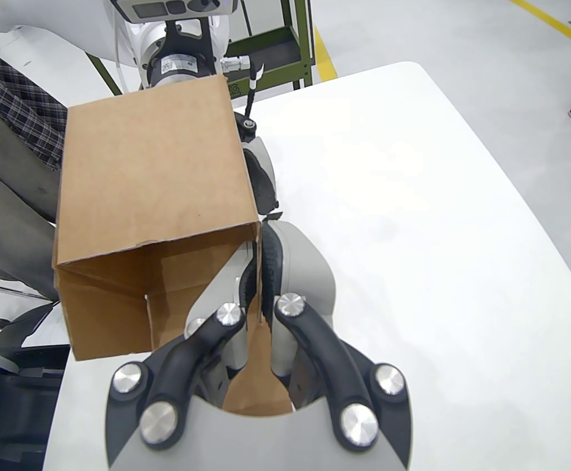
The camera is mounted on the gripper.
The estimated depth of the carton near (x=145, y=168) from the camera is 112 millimetres.
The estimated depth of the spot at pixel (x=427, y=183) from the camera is 352 millimetres.
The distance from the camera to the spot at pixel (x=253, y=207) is 108 millimetres.
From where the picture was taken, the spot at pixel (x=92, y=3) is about 233 millimetres away.
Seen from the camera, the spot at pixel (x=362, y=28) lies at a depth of 1662 millimetres.
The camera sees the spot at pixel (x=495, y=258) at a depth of 288 millimetres.
